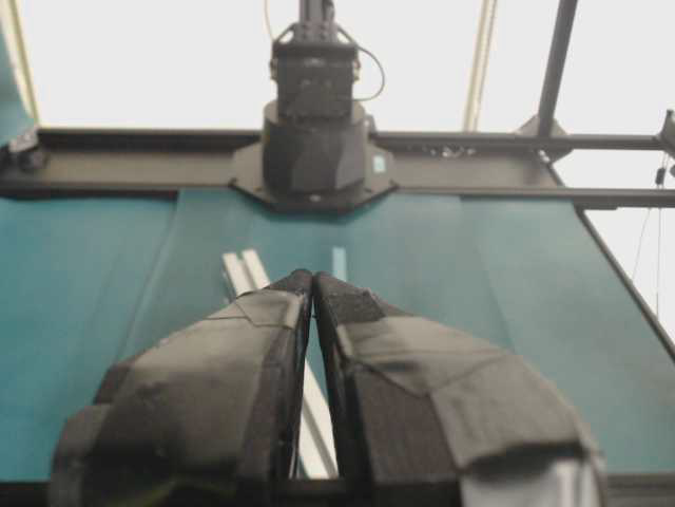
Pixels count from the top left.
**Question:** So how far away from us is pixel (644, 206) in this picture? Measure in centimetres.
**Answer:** ~82.8 centimetres

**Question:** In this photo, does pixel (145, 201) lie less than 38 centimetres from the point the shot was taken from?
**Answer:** No

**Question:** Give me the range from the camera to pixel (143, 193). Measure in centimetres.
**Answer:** ~80.5 centimetres

